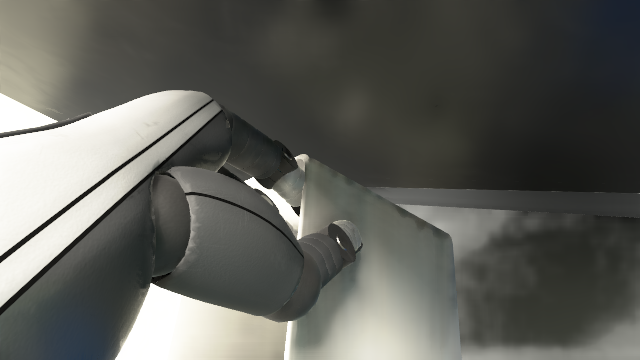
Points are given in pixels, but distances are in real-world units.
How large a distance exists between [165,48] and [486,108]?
156 millimetres

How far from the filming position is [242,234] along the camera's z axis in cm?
8.9

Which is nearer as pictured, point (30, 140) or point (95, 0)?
point (30, 140)

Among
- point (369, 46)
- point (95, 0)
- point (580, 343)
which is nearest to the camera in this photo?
point (369, 46)

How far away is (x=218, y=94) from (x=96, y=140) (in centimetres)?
16.3

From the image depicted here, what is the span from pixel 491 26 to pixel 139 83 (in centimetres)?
21.0

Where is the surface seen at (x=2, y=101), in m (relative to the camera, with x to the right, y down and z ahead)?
(-1.831, -0.453, 2.287)

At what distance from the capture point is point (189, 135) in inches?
4.05

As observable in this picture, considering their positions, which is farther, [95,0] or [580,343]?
[580,343]

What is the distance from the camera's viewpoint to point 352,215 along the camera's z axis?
0.621 ft

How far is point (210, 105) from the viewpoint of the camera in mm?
125

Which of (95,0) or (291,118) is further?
(291,118)

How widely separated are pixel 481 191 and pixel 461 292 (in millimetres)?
86

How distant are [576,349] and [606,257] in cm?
6.7

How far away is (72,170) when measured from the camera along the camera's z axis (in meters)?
0.066

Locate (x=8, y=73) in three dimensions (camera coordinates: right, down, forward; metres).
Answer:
(-0.242, -0.083, 0.308)

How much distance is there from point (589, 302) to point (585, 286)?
0.011m

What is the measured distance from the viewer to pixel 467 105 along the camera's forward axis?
170 millimetres

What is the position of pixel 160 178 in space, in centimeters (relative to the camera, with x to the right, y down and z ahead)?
(-3.4, 0.0, 8.6)

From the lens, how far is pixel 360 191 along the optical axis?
19.9 cm

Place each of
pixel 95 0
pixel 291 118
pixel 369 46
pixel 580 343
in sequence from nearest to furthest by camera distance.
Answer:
1. pixel 369 46
2. pixel 95 0
3. pixel 291 118
4. pixel 580 343

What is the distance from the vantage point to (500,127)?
178 millimetres

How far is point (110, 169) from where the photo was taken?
72 mm
